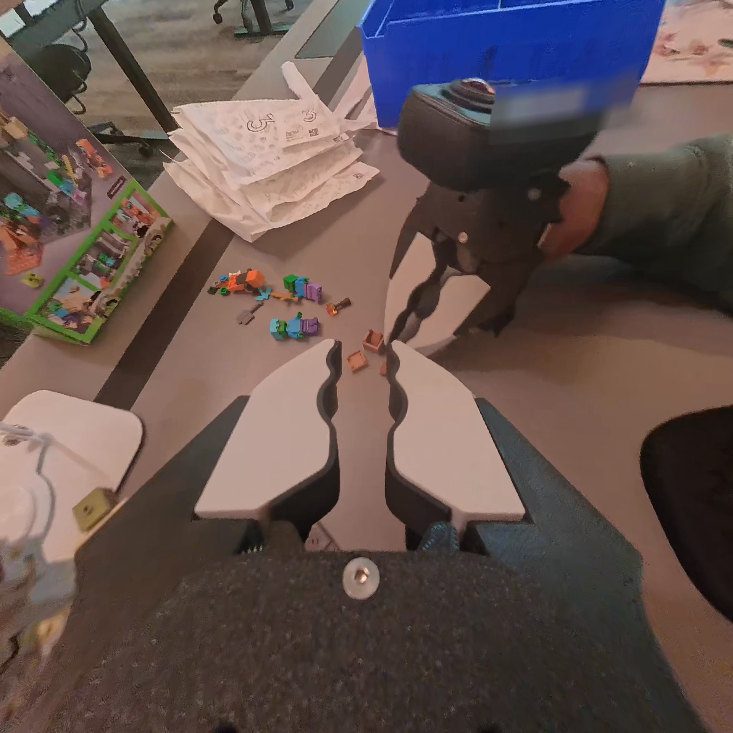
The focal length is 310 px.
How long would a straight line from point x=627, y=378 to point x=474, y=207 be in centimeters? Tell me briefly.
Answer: Somewhere around 17.3 centimetres.
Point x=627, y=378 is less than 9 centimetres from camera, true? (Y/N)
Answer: N
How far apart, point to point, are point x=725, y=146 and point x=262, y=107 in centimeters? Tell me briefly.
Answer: Roughly 48.0 centimetres in a straight line.
